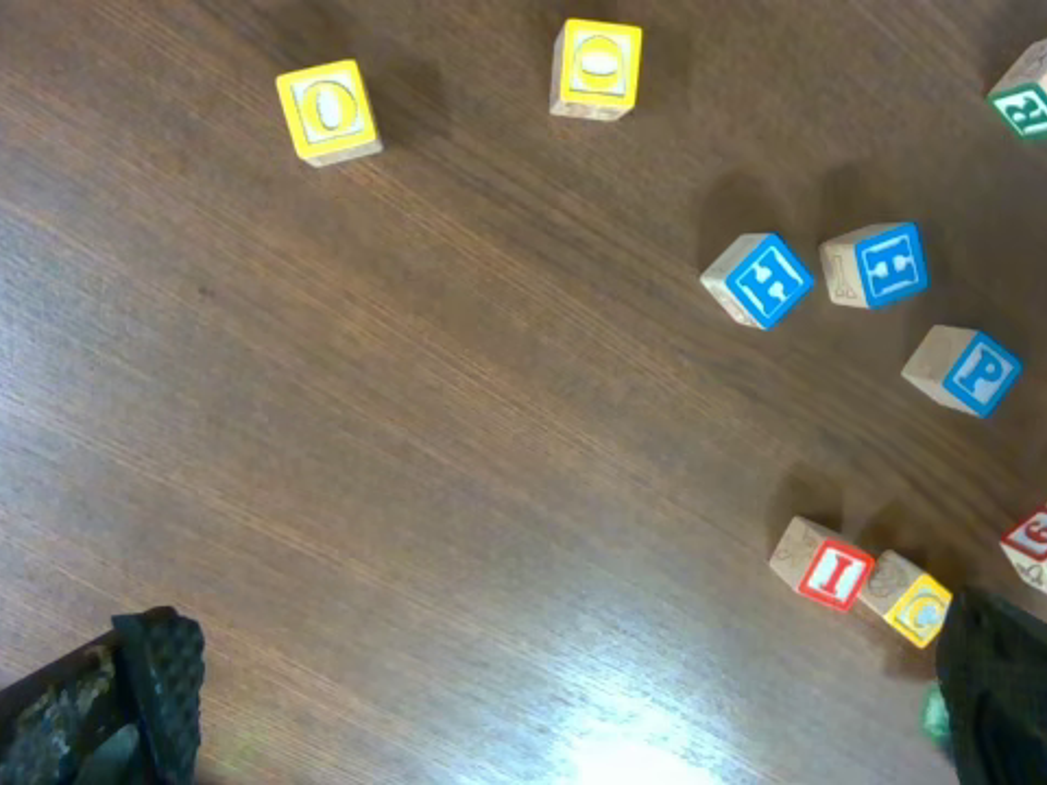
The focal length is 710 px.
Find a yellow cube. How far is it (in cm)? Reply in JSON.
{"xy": [326, 107], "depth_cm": 26.3}
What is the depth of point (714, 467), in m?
0.345
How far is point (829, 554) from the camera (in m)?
0.330
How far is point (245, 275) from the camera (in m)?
0.299
